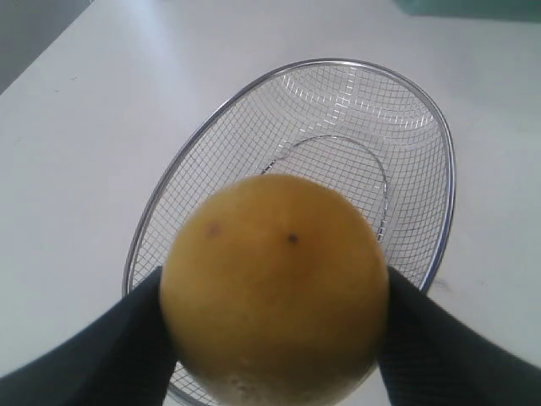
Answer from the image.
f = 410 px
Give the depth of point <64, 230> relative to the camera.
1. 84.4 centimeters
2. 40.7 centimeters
2.
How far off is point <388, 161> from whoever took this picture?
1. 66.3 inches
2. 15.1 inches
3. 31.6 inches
2.
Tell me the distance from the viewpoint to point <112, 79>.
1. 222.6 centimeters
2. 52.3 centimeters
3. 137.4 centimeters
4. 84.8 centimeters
2.
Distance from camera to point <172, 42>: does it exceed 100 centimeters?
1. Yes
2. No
2.
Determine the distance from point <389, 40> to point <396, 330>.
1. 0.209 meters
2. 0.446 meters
2.
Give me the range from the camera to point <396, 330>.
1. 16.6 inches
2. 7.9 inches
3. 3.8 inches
3.
